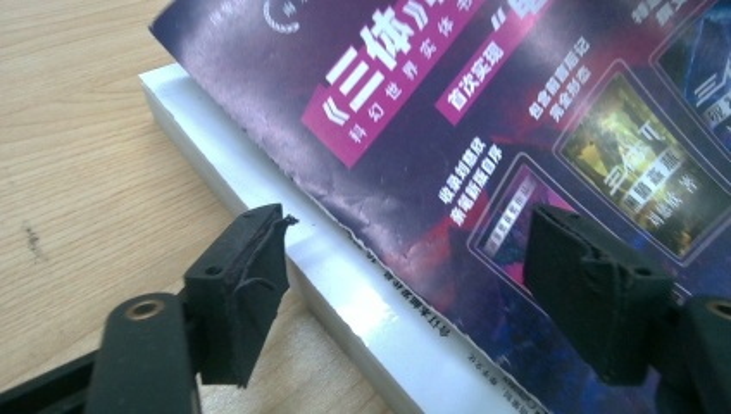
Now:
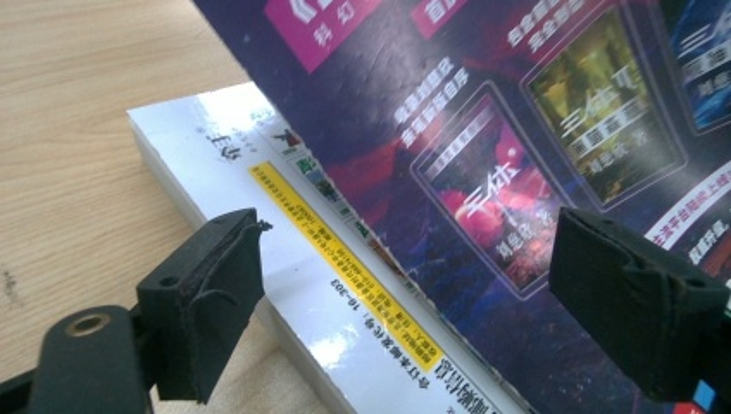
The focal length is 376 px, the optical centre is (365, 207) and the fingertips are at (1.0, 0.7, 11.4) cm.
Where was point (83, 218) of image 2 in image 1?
[99, 176]
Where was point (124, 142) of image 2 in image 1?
[136, 101]
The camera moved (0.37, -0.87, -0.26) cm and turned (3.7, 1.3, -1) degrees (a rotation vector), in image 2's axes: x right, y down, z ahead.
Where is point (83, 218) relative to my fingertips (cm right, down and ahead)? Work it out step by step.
In image 1: (99, 176)
Lens distortion: small
Corrected for the turn = (99, 176) rotated by (-3.7, -1.3, 1) degrees = (87, 195)
Disparity in y = 195 − 218 = -23 px
Pixels from centre = 195 − 207 = -12 px
Depth = (focal length × move down − pixels from centre × move ahead) ÷ disparity = (376 × (-0.87) − (-12) × (-0.26)) ÷ (-23) = (-327.12 − 3.12) ÷ (-23) = -330.24 ÷ (-23) = 14.4 cm
Right of the camera ≈ -11.0 cm
Down from the camera ≈ 0.4 cm
From the fingertips = (right, down, depth) − fingertips = (-11.0, 0.4, 14.4) − (1.0, 0.7, 11.4) = (-12.0, -0.3, 3.0) cm
Between the fingers? no
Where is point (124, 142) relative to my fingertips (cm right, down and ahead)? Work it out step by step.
In image 1: (136, 101)
Lens distortion: small
Corrected for the turn = (136, 101) rotated by (-3.7, -1.3, 1) degrees = (130, 121)
Disparity in y = 121 − 142 = -21 px
Pixels from centre = 121 − 207 = -86 px
Depth = (focal length × move down − pixels from centre × move ahead) ÷ disparity = (376 × (-0.87) − (-86) × (-0.26)) ÷ (-21) = (-327.12 − 22.36) ÷ (-21) = -349.48 ÷ (-21) = 16.6 cm
Right of the camera ≈ -10.8 cm
Down from the camera ≈ -2.9 cm
From the fingertips = (right, down, depth) − fingertips = (-10.8, -2.9, 16.6) − (1.0, 0.7, 11.4) = (-11.8, -3.6, 5.2) cm
Between the fingers? no
